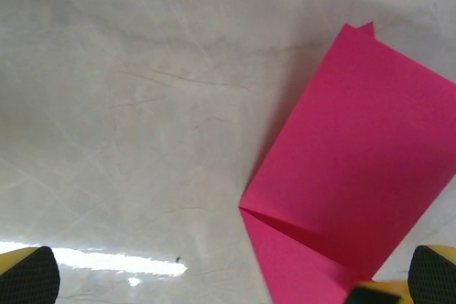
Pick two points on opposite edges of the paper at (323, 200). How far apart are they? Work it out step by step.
True size ~ 13.2 cm
Endpoints: (265, 278), (424, 68)
Size in the image = sqrt((424 - 265)**2 + (278 - 68)**2) = 263 px
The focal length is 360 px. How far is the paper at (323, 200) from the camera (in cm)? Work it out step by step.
Depth = focal length * true size / size in the image = 360 * 13.2 / 263 = 18.1 cm
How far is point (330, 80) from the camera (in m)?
0.157
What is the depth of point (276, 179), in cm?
17.2
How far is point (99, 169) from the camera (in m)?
0.135
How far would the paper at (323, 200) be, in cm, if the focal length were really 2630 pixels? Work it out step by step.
Depth = focal length * true size / size in the image = 2630 * 13.2 / 263 = 132.0 cm
